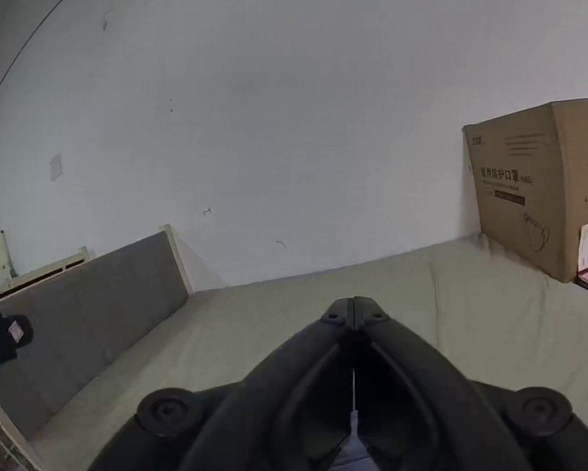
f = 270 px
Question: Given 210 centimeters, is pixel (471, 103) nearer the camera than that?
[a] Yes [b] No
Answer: a

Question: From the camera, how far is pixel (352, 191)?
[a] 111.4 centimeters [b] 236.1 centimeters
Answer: a

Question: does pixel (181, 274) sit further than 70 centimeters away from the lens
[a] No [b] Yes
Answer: b

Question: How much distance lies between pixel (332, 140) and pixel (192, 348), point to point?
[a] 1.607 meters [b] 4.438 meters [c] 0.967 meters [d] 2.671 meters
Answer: c

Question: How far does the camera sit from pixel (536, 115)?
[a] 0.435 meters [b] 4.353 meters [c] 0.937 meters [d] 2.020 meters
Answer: a

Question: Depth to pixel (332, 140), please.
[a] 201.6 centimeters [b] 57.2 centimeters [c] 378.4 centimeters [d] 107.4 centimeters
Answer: d

